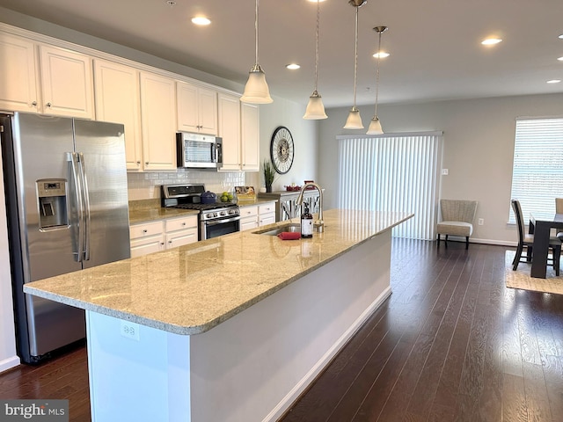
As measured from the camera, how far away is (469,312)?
3564mm

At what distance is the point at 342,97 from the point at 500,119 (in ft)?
9.19

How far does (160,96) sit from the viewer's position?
3.84 m

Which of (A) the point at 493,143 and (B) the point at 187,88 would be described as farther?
(A) the point at 493,143

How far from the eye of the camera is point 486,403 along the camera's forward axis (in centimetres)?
218

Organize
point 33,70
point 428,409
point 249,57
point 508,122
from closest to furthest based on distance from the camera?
1. point 428,409
2. point 33,70
3. point 249,57
4. point 508,122

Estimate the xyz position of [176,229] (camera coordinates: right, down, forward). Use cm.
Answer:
(-107, 18, 371)

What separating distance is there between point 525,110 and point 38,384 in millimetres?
7492

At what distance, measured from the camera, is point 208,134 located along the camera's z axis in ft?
14.8

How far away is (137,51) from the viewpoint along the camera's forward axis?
3.95 m

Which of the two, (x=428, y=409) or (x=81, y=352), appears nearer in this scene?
(x=428, y=409)

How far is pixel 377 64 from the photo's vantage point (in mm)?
4348

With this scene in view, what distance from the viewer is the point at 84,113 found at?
3.11 meters

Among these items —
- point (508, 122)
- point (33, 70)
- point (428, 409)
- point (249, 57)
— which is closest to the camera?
point (428, 409)

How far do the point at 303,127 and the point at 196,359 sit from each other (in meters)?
6.56

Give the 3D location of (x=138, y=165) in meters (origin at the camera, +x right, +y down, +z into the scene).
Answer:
(-1.43, -0.45, 3.65)

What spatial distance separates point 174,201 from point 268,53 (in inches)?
79.2

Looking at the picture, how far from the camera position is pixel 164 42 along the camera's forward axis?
3.62m

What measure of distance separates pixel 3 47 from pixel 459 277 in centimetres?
515

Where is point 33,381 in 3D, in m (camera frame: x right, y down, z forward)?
(-1.62, 1.12, 2.39)

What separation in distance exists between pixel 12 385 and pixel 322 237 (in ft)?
7.35

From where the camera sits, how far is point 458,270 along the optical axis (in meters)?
5.03

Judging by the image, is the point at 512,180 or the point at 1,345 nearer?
the point at 1,345
